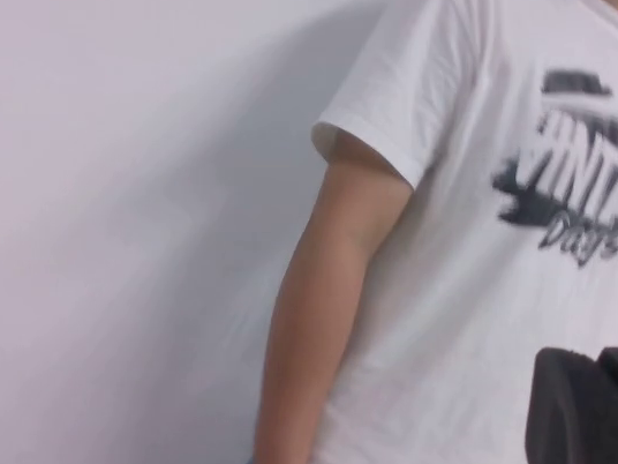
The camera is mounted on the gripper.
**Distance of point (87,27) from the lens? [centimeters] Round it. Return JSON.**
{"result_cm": 74}

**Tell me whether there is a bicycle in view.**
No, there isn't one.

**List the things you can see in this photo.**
A person's arm and torso in a white printed T-shirt, a pale wall, and a dark object at the lower right edge that is probably the gripper.

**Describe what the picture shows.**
A tilted view shows part of a person in a white T-shirt with a dark printed design, one arm hanging down beside a plain pale wall, with a dark object at the lower right edge.

